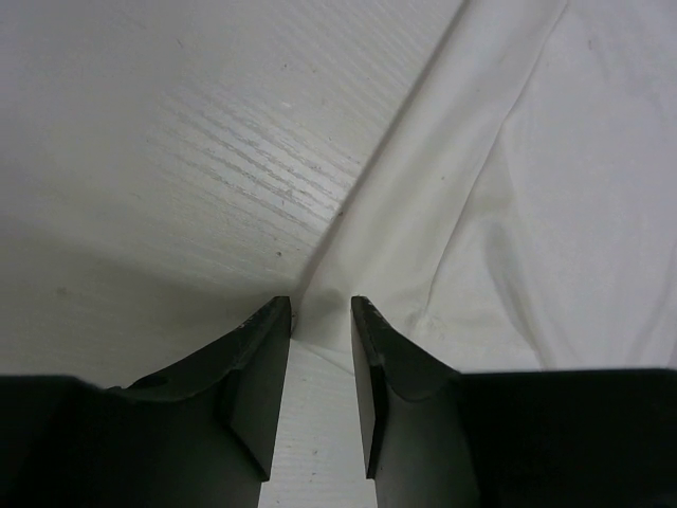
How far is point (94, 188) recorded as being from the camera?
0.117m

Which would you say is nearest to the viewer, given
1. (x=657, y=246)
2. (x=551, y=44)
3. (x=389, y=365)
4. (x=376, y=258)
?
(x=389, y=365)

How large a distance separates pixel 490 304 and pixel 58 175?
0.193m

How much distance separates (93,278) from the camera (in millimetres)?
122

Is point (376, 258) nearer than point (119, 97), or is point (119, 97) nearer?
point (119, 97)

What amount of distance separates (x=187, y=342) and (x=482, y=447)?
0.123m

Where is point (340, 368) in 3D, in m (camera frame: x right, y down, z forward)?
(0.004, 0.046, 0.173)

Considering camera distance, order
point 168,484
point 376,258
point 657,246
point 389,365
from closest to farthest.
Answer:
point 168,484
point 389,365
point 376,258
point 657,246

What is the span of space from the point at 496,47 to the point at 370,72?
0.069 metres

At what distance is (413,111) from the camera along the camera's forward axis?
0.543 ft

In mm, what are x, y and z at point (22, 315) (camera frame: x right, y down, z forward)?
(-87, 16, 115)

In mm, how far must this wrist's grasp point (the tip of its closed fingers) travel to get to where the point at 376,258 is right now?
36

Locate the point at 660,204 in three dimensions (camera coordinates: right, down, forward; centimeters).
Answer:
(22.9, -3.8, 28.3)

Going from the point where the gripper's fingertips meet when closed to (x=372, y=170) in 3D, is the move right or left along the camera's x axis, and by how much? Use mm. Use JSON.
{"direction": "right", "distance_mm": 21}

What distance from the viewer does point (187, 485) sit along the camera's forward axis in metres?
0.062

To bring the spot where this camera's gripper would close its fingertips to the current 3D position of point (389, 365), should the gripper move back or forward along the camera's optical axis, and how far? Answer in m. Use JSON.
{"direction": "back", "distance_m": 0.067}

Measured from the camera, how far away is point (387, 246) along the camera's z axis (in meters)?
0.173

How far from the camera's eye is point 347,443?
0.604 feet

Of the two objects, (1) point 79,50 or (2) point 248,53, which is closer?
(1) point 79,50

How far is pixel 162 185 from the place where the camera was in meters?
0.126

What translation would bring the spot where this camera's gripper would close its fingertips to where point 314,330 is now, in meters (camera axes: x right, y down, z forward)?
(-0.002, 0.011, 0.014)

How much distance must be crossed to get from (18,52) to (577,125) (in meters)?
0.242

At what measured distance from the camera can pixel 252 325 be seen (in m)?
0.111

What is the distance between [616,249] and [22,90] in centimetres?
31.2

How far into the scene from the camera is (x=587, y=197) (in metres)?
0.237

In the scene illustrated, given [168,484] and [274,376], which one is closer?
[168,484]
